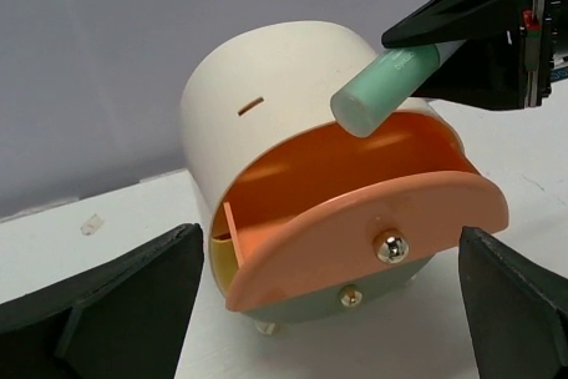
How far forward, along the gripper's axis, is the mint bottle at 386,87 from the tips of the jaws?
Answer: 13.7 centimetres.
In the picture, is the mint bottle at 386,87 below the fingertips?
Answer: No.
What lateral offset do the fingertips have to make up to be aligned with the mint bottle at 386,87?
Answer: Right by 2.8 centimetres.
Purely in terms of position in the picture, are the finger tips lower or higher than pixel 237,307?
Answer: Higher.
